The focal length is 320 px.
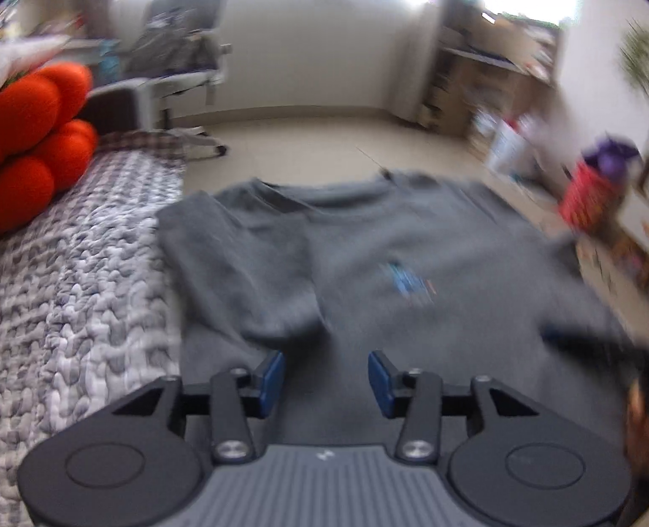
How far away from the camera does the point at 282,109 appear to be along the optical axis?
2106mm

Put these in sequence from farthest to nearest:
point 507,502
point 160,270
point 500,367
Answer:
point 160,270 > point 500,367 > point 507,502

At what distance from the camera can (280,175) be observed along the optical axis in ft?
4.494

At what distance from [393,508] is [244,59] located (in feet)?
7.652

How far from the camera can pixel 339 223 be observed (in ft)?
1.061

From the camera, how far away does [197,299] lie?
0.215 metres

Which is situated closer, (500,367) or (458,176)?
(500,367)

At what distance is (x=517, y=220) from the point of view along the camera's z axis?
386mm

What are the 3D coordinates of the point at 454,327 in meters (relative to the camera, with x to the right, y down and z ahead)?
(0.102, 0.049, 0.230)

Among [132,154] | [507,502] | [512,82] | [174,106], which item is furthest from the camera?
[174,106]

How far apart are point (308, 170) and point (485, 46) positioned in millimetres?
1979

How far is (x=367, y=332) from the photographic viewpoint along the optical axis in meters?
0.221

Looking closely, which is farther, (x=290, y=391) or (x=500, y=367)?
(x=500, y=367)

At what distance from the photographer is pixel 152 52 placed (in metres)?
1.040

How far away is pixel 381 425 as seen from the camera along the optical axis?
0.537ft

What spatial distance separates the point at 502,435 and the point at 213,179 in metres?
1.416

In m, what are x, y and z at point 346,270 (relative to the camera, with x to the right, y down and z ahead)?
(0.018, 0.006, 0.269)

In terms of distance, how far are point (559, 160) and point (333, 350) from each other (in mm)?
2091

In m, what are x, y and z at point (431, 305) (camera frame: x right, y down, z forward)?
(0.087, 0.034, 0.246)

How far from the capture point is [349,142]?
180.1 centimetres

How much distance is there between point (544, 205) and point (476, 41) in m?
1.543

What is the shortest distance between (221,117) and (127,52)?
92.6 cm
